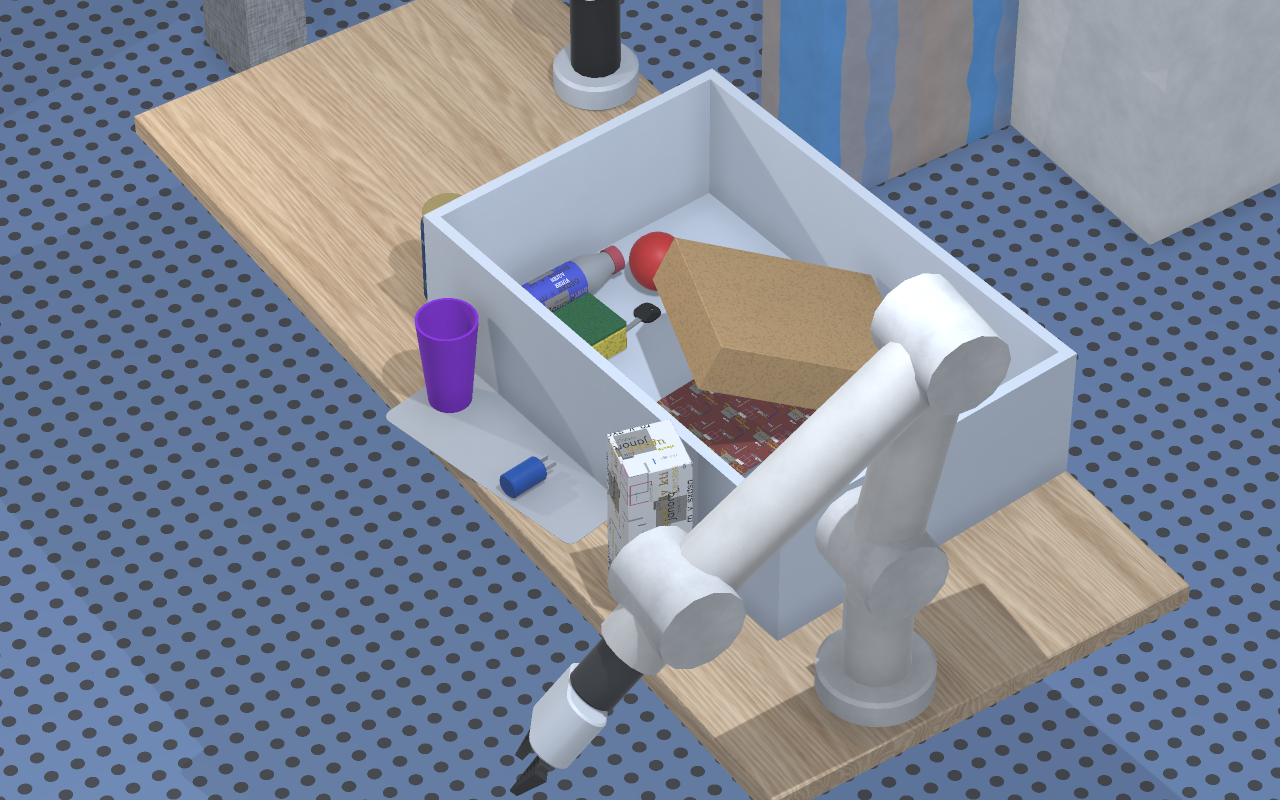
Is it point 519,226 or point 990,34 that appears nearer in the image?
point 519,226

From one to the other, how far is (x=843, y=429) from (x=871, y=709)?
385mm

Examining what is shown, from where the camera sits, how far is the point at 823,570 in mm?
4450

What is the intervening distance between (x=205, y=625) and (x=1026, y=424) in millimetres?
1514

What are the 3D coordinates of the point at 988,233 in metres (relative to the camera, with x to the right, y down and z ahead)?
(0.498, -0.238, 6.235)

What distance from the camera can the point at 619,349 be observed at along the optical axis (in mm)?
4775

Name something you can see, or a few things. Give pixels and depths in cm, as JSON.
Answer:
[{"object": "bottle", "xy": [575, 278], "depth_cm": 481.2}, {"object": "cup", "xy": [448, 352], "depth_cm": 464.3}]

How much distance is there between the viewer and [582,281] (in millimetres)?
4816

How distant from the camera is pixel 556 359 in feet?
15.06

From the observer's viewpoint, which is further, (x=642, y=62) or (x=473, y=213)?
(x=642, y=62)

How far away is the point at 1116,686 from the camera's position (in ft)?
18.35

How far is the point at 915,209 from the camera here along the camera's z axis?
6.27 meters

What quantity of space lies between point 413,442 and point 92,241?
630 millimetres

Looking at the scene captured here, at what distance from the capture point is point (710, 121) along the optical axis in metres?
4.90

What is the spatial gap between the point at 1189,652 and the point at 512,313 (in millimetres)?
1382

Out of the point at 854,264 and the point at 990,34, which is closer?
the point at 854,264

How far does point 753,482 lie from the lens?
4109 mm

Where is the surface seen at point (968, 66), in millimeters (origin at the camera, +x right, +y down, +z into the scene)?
(472, -479, 6268)
